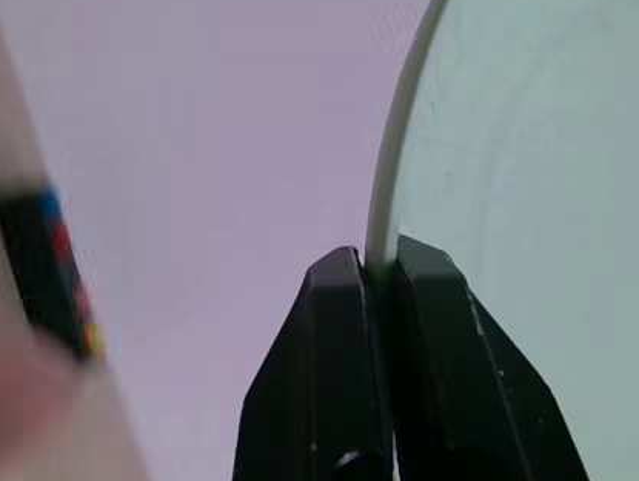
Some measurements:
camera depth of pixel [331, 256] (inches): 3.4
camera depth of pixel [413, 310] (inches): 2.9
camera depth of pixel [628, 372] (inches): 5.5
